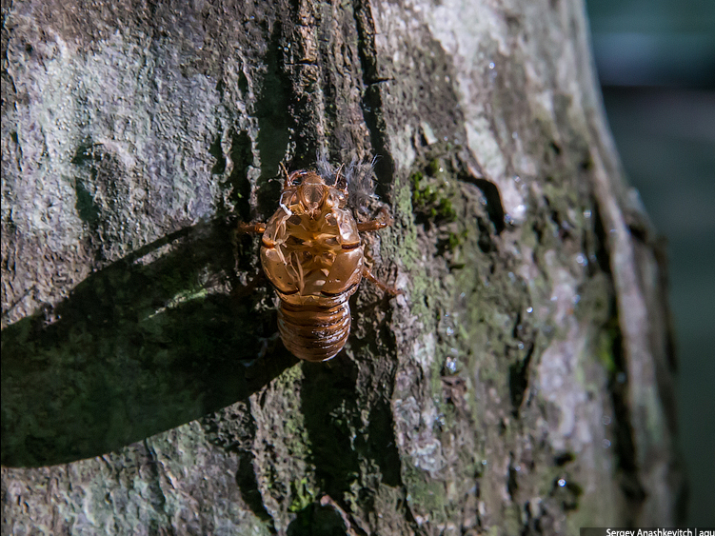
Give the 3D distance separating the surface at 520,178 and the cicada shell at pixel 314,264. Roughly is fine.
Answer:
45 mm
What's the camera depth reading for the cicada shell at pixel 314,264? Roughly is fine.
Answer:
120 mm
Is the surface at 520,178 at a shallower depth than the surface at 57,174? Return a boolean.
Answer:
false
